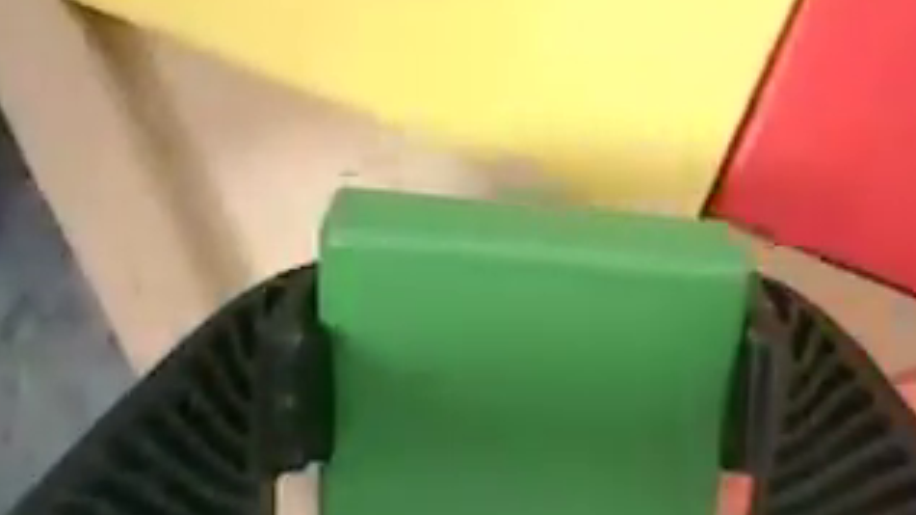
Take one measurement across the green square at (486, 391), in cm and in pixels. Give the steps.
Physical span ~ 3.5 cm
Endpoints: (333, 379), (724, 412)
Span in the image = sqrt((724 - 333)**2 + (412 - 379)**2) = 392 px
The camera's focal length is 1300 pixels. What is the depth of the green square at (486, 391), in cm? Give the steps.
Distance from the camera = focal length * physical span / span in the image = 1300 * 3.5 / 392 = 11.6 cm
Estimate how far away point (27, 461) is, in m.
0.145
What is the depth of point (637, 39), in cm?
13.4
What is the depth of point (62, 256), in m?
0.141
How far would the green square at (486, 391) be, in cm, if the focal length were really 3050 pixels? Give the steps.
Distance from the camera = focal length * physical span / span in the image = 3050 * 3.5 / 392 = 27.2 cm
